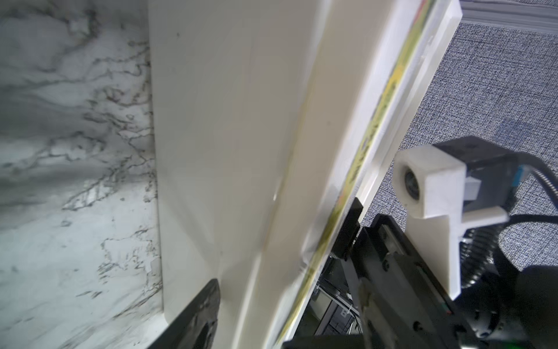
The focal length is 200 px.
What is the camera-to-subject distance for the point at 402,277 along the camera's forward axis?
124 mm

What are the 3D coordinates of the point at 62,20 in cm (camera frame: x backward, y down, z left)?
(-6.3, -4.8, 7.2)

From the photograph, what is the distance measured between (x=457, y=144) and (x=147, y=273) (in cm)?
20.5

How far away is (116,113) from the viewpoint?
85mm

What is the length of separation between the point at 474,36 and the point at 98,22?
34.91 inches

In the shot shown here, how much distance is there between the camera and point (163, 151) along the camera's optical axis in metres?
0.10

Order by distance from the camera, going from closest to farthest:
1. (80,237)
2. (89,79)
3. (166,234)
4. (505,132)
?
(89,79), (80,237), (166,234), (505,132)

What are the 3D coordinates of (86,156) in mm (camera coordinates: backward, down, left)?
(-83, -9, 85)

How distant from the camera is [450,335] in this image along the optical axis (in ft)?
0.31

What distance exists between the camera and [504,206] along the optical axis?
9.0 centimetres

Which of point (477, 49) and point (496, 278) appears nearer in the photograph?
point (496, 278)

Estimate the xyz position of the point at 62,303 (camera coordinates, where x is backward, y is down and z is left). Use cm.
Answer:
(-10.0, 6.0, 11.4)

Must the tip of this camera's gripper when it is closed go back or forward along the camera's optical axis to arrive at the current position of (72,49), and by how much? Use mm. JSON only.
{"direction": "back", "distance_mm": 28}

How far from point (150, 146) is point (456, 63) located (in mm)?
853

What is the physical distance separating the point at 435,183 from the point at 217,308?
0.387 feet

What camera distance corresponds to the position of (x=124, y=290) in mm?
127

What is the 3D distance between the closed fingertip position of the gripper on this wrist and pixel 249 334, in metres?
0.03

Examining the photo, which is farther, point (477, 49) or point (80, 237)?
point (477, 49)

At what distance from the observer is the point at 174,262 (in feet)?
0.42

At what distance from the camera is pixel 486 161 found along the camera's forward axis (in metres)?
0.08

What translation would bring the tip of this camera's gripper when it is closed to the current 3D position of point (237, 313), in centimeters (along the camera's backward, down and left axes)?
(-0.2, 1.3, 2.4)

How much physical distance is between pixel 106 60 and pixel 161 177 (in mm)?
53

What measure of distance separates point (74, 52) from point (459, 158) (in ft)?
0.53

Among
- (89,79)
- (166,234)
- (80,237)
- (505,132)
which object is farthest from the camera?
(505,132)

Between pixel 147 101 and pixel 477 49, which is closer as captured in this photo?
pixel 147 101

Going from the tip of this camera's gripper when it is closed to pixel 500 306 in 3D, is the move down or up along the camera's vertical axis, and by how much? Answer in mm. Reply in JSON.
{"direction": "down", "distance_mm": 32}

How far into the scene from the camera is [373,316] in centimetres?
8.2
